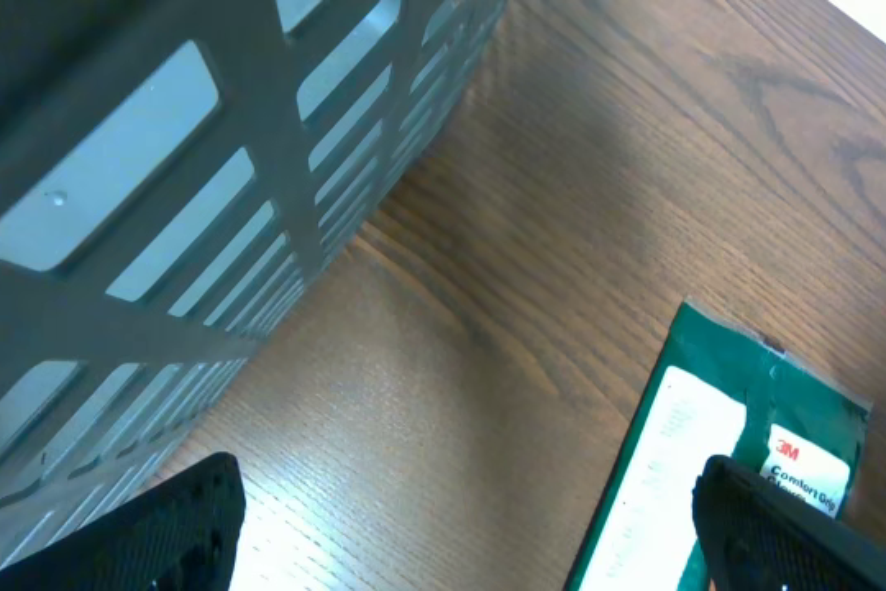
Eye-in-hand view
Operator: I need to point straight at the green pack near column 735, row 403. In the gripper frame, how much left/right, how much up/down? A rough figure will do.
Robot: Shift 155 millimetres to the right and 115 millimetres down.
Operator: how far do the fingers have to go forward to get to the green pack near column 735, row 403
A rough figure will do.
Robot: That'd be 174 millimetres.
